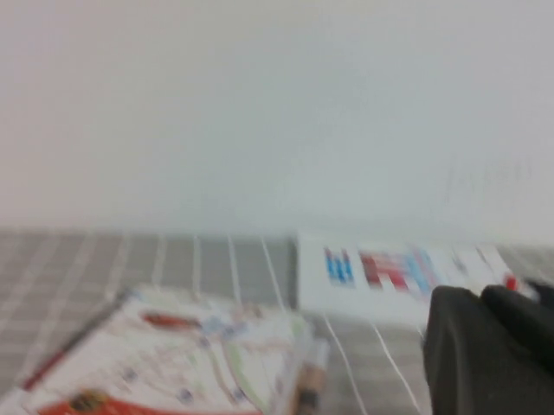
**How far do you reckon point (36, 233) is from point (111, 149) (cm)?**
16.0 centimetres

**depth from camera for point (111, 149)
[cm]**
71.6 centimetres

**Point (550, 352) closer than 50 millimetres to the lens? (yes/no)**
No

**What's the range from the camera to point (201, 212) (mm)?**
771 millimetres

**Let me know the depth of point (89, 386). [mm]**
401 millimetres

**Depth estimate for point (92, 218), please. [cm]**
75.1 centimetres

